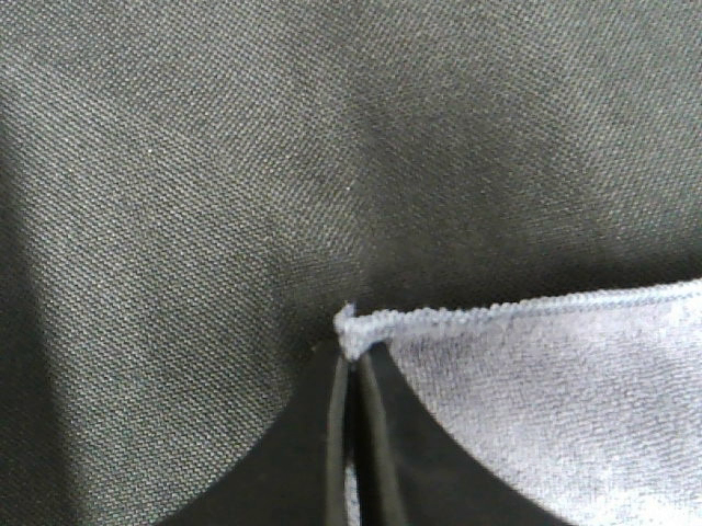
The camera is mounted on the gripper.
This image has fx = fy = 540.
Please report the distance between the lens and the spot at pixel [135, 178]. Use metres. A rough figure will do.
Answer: It's roughly 0.18 m from the lens.
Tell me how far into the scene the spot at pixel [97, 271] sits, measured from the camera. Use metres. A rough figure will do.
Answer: 0.18 m.
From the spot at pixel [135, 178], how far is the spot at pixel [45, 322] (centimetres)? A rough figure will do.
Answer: Approximately 5 cm.
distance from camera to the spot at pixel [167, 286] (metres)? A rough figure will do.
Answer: 0.17 m from the camera.
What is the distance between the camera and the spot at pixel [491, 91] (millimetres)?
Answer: It's about 175 mm away.
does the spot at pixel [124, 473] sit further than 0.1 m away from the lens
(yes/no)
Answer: yes
